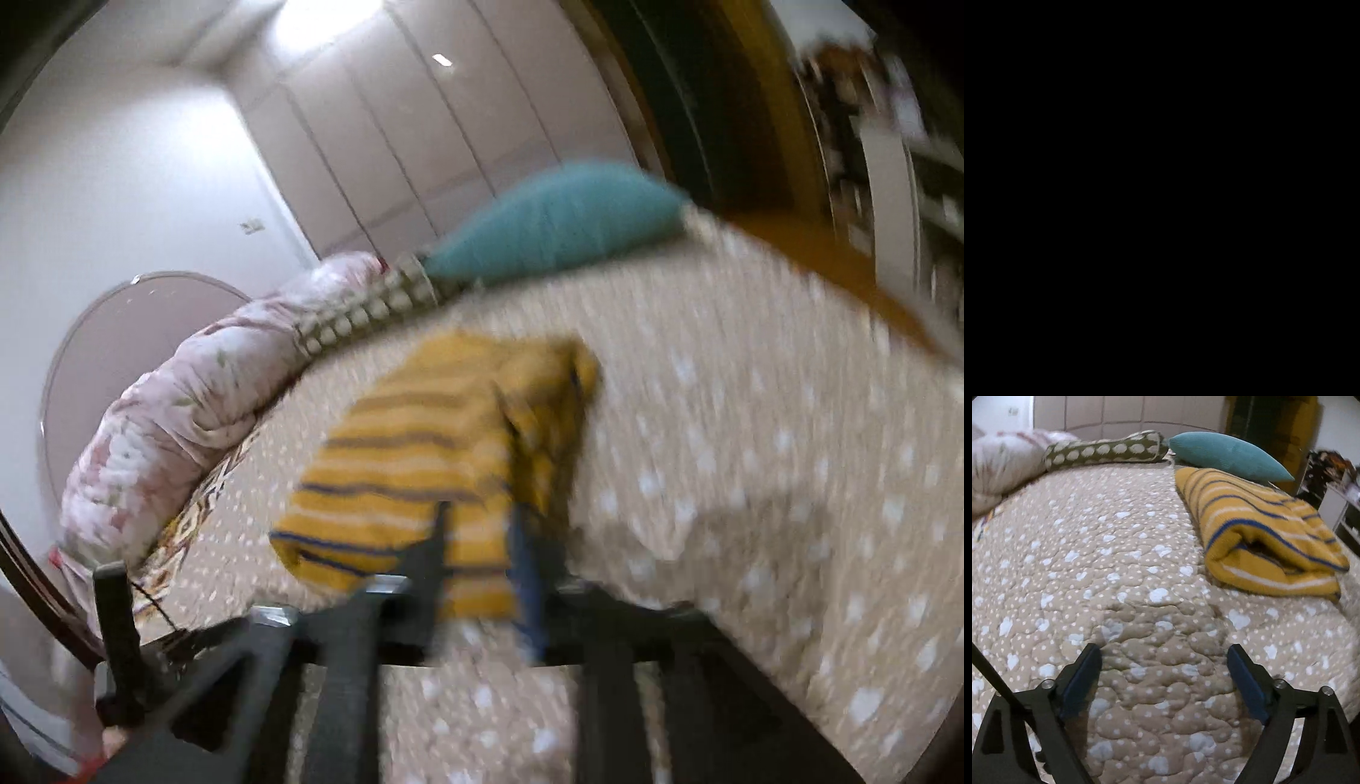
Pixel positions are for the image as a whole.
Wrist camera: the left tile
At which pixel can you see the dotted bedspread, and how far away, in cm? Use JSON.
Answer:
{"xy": [753, 423], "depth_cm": 18.9}

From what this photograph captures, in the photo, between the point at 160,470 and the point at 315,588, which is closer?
the point at 315,588

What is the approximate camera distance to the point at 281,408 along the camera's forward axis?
0.666 metres

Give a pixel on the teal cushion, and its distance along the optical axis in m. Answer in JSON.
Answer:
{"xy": [561, 220], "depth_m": 0.467}

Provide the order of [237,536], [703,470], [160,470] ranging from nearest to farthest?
[703,470] → [237,536] → [160,470]

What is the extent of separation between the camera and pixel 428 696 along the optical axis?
0.507ft

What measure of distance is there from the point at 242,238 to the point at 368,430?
221.1cm

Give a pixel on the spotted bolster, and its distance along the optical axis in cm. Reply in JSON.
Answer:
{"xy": [368, 307], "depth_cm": 66.7}

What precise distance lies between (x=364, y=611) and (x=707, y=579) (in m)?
0.161

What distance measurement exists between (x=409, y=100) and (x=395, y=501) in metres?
2.299

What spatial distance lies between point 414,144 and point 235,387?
1.849m

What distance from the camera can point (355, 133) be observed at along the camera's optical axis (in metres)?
1.692

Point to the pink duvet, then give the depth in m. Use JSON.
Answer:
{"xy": [199, 405], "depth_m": 0.598}

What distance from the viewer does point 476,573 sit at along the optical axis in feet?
0.546

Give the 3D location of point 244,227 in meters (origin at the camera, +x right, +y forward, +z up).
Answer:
(-1.411, 1.715, 1.134)

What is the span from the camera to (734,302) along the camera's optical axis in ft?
0.952

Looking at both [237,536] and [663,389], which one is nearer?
[663,389]

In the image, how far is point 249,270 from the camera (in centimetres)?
173.8

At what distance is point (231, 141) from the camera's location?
156.3cm

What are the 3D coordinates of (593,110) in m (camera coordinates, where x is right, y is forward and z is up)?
(0.640, 1.430, 1.655)

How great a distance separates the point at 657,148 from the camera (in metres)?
1.910
